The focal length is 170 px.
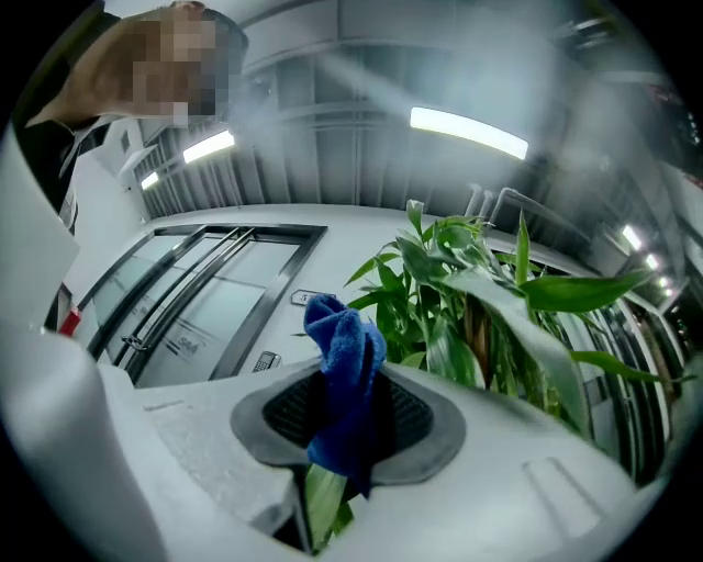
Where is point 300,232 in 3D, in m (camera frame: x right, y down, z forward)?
(-0.492, -0.444, 1.497)

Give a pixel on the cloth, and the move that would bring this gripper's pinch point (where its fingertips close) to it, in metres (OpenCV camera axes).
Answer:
(342, 373), offset (0.001, -0.002, -0.024)

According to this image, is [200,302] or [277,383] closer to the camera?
[277,383]

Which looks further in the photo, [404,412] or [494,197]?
[494,197]

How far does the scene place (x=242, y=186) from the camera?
2089mm

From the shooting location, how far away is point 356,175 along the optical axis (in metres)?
1.771

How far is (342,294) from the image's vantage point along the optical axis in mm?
922

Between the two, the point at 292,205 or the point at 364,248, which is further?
the point at 292,205

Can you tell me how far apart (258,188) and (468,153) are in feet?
8.968

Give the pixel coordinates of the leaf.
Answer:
[321, 506]

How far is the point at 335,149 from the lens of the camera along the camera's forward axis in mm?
1617

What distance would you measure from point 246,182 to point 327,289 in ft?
7.791

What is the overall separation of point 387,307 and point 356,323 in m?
0.282

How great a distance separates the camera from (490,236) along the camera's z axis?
5.038 ft

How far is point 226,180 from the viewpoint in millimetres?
2013

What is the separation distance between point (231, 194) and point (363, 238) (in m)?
2.449

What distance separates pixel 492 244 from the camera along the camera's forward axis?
140.0 centimetres

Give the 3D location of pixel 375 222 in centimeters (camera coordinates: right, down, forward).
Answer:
(23.5, -58.4, 164.0)

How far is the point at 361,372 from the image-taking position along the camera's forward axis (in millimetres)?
87
